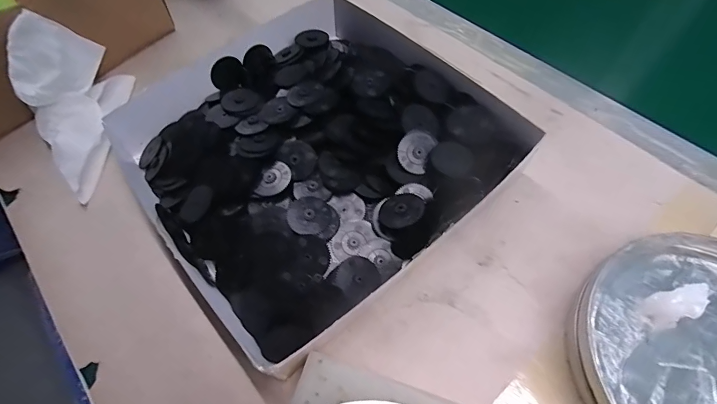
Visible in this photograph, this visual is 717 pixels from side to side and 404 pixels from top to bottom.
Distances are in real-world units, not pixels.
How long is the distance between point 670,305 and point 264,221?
0.22 m

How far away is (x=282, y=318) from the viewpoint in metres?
0.21

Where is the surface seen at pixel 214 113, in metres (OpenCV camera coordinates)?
(-0.103, -0.062, 0.267)

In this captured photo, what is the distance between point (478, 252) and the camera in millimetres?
238

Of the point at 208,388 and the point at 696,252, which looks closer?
the point at 208,388

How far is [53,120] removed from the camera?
275 millimetres

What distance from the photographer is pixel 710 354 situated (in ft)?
0.66

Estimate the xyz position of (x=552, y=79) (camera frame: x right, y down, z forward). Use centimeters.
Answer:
(15.3, -9.7, 31.5)

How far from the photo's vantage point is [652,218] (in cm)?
24.4

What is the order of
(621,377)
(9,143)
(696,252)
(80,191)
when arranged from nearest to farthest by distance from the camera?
(621,377), (696,252), (80,191), (9,143)

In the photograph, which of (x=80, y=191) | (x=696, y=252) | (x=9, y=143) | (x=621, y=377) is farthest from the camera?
(x=9, y=143)

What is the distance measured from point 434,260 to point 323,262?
6.8cm

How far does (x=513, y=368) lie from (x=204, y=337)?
0.17m

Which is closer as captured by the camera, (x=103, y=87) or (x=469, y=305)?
(x=469, y=305)

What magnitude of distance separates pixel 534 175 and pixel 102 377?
0.29 m

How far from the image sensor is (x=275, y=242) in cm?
22.4

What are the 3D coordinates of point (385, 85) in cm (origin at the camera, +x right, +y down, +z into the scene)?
(1.8, -8.0, 26.6)

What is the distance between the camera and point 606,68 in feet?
2.21

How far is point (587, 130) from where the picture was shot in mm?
280

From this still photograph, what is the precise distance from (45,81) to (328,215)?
0.22 metres

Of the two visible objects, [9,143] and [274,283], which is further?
[9,143]

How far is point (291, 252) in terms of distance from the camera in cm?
22.3

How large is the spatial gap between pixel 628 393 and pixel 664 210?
4.72 inches
